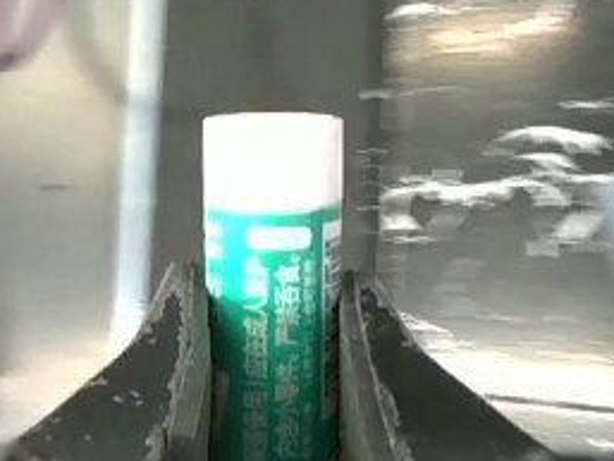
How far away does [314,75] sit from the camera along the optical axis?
1.376 ft

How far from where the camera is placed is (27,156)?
0.49 meters

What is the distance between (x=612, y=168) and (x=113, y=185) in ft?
0.78

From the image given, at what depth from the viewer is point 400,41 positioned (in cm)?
40.5

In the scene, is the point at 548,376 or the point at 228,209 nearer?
the point at 228,209

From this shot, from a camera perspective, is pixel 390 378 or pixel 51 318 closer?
pixel 390 378

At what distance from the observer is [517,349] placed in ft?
1.23

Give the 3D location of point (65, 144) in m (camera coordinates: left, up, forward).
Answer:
(0.125, 0.045, 0.480)

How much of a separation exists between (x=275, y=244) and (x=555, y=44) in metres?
0.28

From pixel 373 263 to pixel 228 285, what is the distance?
280 mm

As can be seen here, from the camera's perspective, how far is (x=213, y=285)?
0.13 m

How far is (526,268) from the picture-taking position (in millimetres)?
375

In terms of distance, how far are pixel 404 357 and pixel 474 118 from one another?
0.29 m

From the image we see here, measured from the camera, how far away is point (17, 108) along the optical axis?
496mm

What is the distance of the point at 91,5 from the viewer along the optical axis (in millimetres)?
479

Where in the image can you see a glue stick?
(275,373)

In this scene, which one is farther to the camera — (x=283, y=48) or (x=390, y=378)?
(x=283, y=48)

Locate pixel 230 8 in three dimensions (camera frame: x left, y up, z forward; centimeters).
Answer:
(3.6, 10.6, 43.9)
